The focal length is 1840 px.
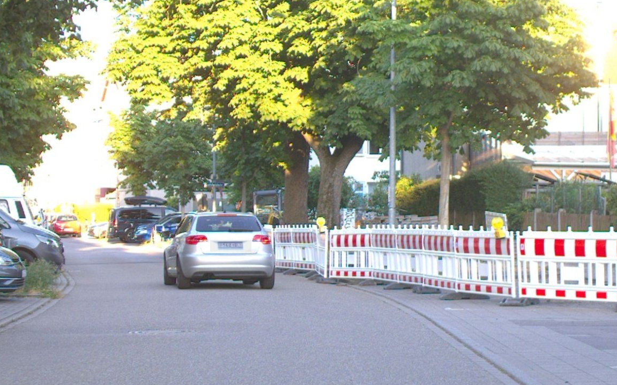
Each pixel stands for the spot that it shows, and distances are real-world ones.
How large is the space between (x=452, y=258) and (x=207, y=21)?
23.2 m

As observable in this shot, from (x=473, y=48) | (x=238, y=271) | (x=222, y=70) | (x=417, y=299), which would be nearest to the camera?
(x=417, y=299)

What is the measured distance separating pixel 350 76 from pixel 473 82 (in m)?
17.3

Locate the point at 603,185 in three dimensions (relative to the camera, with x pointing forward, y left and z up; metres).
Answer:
(50.86, -8.17, 0.19)

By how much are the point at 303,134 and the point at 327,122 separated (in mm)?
3799

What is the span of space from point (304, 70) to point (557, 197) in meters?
8.71

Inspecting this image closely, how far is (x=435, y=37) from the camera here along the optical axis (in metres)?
40.2

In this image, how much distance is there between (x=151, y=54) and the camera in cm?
5334

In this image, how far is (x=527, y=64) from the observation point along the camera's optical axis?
35.6 meters

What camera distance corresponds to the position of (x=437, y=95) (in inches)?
1467

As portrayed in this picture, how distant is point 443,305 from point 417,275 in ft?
17.2

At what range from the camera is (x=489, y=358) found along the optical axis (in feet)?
62.0

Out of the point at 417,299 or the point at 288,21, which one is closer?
the point at 417,299

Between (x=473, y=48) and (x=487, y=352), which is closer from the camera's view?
(x=487, y=352)

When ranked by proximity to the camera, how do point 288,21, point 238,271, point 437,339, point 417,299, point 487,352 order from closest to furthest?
point 487,352, point 437,339, point 417,299, point 238,271, point 288,21

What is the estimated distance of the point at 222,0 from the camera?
5207cm

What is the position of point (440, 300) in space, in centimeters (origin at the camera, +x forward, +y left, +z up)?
(2979, -215, -173)

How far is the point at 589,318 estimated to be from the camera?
25037 mm

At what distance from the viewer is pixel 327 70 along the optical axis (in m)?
52.5

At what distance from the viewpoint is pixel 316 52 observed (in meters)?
51.0

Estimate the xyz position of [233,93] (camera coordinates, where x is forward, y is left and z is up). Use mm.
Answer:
(58158, 2364, 3099)

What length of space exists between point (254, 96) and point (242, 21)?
2.23 metres

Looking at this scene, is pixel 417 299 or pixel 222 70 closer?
pixel 417 299
